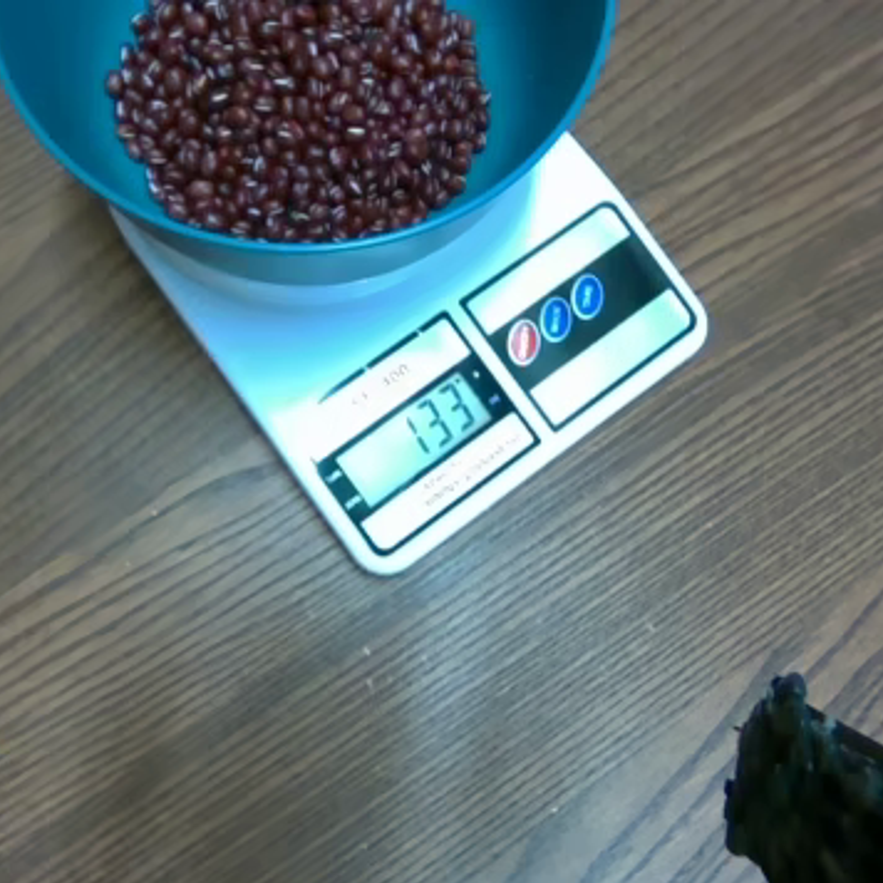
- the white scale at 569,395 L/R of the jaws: Right.
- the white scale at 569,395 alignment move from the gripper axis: 68 millimeters right / 33 millimeters down.
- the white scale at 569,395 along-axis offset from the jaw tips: 187 millimeters.
